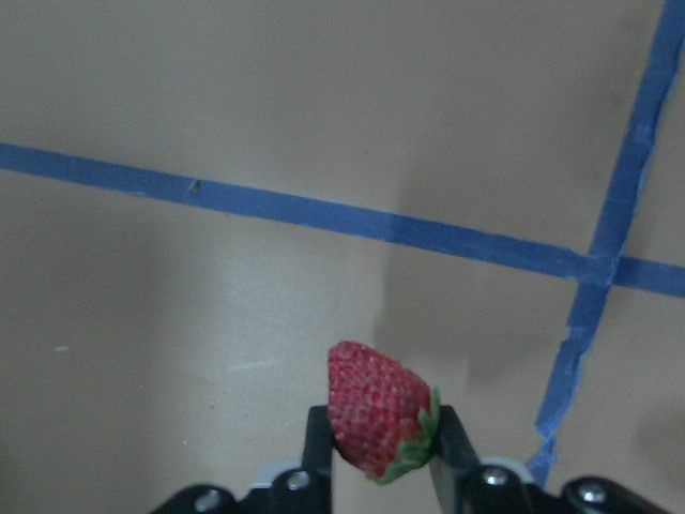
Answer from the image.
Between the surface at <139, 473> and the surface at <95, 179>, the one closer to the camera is the surface at <95, 179>.
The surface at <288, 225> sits 17.1 centimeters from the camera.
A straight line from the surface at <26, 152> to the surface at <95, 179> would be 2.9 centimeters long.
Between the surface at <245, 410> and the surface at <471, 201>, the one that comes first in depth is the surface at <471, 201>.
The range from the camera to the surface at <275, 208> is 17.0 centimeters.
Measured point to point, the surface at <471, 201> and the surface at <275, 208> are 6.5 centimeters apart.
